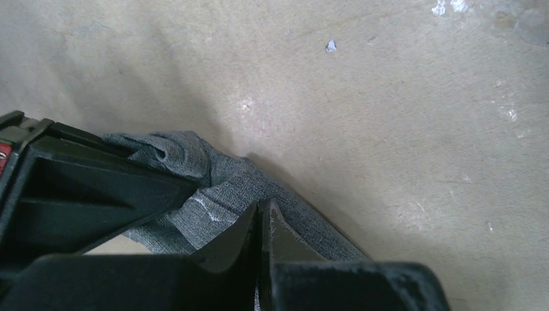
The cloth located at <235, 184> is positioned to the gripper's left.
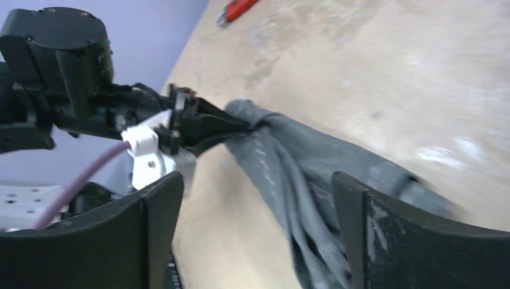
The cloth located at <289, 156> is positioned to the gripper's right.
